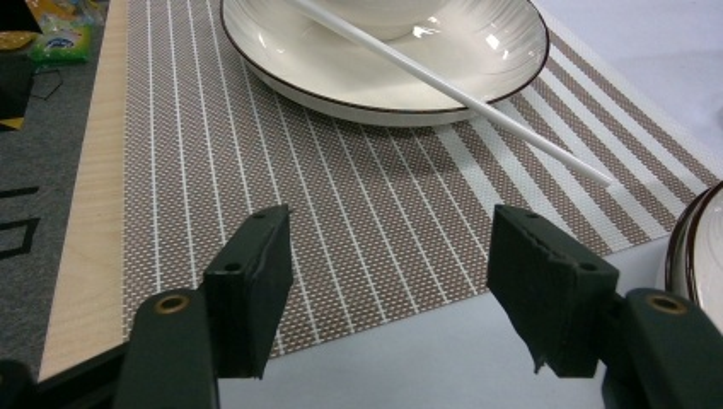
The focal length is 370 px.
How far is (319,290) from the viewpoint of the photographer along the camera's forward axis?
0.468 ft

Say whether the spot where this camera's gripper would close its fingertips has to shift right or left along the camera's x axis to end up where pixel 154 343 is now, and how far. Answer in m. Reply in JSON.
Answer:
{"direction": "left", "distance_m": 0.042}

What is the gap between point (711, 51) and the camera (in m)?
0.28

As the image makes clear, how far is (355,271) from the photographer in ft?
0.49

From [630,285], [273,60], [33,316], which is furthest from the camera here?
[33,316]

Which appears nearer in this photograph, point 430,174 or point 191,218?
point 191,218

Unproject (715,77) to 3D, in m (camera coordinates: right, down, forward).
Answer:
(0.247, -0.089, 0.256)

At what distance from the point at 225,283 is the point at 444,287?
100 millimetres

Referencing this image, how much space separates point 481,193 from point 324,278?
3.38 inches

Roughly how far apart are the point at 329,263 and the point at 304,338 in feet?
0.10

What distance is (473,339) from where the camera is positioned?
13.7cm

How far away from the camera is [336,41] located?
226mm

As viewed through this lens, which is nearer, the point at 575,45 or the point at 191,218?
the point at 191,218

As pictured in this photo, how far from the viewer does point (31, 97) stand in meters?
1.10

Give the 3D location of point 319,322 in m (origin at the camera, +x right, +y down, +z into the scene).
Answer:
(-0.015, 0.043, 0.135)

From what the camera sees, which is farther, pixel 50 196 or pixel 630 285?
pixel 50 196

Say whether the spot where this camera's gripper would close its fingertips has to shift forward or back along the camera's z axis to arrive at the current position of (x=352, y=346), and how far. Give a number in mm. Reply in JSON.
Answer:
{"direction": "forward", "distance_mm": 18}

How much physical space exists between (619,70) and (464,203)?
0.18 m

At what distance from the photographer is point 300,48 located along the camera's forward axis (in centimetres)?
22.1

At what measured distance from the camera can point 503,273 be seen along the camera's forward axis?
0.311ft

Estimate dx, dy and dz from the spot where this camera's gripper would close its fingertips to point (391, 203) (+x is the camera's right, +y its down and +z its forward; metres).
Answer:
(0.005, -0.008, 0.056)

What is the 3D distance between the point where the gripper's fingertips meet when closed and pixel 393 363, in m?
0.05

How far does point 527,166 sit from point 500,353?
9.9cm

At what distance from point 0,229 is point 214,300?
1.11 meters

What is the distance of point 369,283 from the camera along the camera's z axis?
0.479 ft

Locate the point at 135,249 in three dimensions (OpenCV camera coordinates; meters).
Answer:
(-0.090, 0.018, 0.147)

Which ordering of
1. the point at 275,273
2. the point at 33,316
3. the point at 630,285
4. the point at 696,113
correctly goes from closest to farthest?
the point at 275,273 < the point at 630,285 < the point at 696,113 < the point at 33,316
